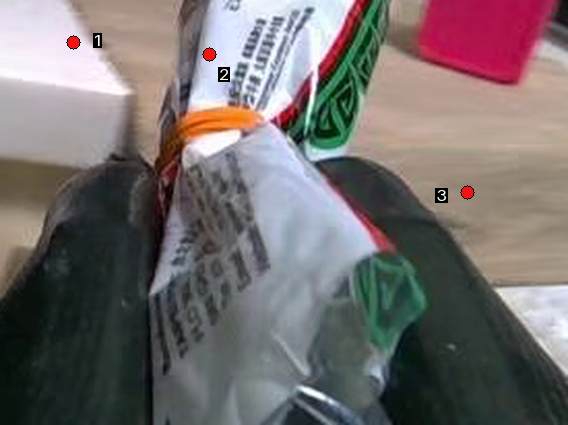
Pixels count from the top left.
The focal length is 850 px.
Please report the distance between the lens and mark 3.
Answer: 0.369 metres
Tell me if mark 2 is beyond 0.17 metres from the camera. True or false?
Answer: False
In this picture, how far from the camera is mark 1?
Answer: 0.372 metres
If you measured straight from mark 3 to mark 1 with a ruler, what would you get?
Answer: 0.185 metres
